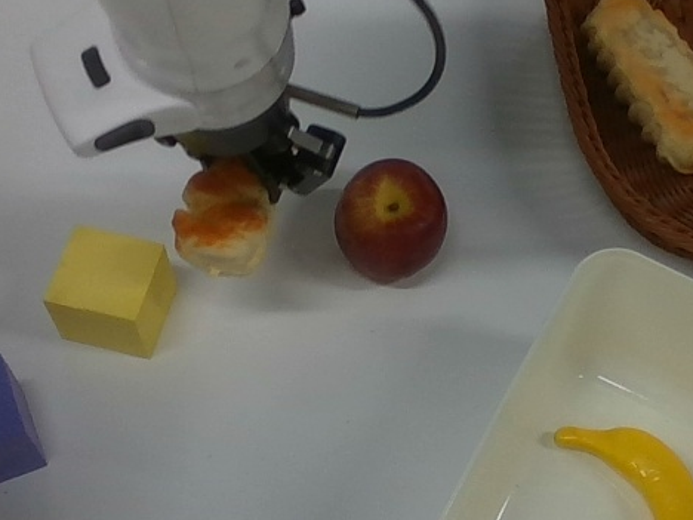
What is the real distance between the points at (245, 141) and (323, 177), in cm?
6.9
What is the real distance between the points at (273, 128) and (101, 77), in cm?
11.0
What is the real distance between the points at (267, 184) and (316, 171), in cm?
7.2
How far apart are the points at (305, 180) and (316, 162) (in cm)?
2.6
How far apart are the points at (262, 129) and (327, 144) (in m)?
0.060
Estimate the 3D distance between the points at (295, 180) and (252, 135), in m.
0.085
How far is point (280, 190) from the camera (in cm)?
84.8
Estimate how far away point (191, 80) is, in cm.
62.5
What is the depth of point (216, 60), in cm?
61.1
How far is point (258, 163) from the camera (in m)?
0.782
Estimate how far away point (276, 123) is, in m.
0.728
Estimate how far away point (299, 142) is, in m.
0.763
